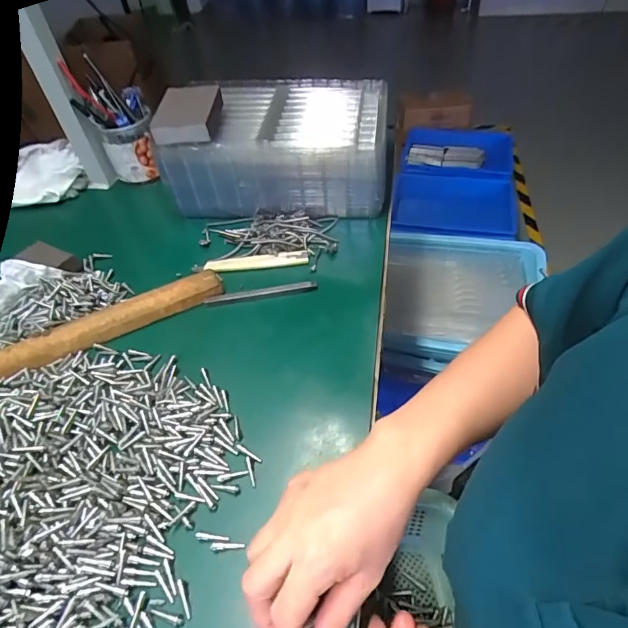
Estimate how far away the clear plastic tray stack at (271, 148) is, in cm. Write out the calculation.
Edge pixels: (156, 148), (386, 148)
Physical span ≈ 31.0 cm
Span in the image = 386 − 156 = 230 px
Focal length ≈ 440 px
Distance = focal length × physical span / span in the image = 440 × 31.0 / 230 = 59.3 cm
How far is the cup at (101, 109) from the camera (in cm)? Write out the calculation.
Edge pixels: (82, 53), (159, 176)
Physical span ≈ 20.5 cm
Span in the image = √((159 − 82)² + (176 − 53)²) = 145 px
Distance = focal length × physical span / span in the image = 440 × 20.5 / 145 = 62.2 cm
